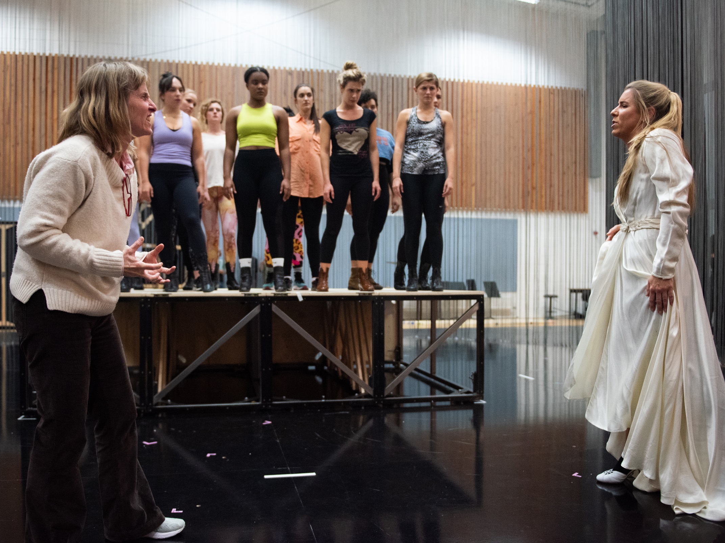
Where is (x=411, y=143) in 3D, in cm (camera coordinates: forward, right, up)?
(448, 36, 93)

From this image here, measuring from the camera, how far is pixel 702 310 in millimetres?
2337

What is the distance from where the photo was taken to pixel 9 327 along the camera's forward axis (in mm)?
7864

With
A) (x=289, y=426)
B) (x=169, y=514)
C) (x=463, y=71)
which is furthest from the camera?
(x=463, y=71)

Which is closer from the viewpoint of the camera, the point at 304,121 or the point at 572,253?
the point at 304,121

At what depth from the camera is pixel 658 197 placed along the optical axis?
7.67ft

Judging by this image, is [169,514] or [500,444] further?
[500,444]

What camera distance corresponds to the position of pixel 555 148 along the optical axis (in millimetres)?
7484

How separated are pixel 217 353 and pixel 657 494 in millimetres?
3781

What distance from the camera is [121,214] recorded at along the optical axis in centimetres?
170

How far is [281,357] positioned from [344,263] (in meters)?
2.52

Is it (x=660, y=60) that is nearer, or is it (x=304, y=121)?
(x=304, y=121)

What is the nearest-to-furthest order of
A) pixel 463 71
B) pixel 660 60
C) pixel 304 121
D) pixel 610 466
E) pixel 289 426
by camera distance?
pixel 610 466
pixel 289 426
pixel 304 121
pixel 660 60
pixel 463 71

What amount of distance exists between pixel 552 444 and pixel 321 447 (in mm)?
1197

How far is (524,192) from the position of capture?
7711 mm

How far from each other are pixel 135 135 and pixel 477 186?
6.28m

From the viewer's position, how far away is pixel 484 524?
217 cm

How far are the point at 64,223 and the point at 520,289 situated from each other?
22.8 ft

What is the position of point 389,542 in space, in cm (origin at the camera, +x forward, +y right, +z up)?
(202, 9, -89)

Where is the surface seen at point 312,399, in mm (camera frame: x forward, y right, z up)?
(4138, -336, -863)

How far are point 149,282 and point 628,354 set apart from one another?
4.37 metres

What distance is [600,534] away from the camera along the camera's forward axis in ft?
6.85

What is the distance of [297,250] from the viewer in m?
5.17
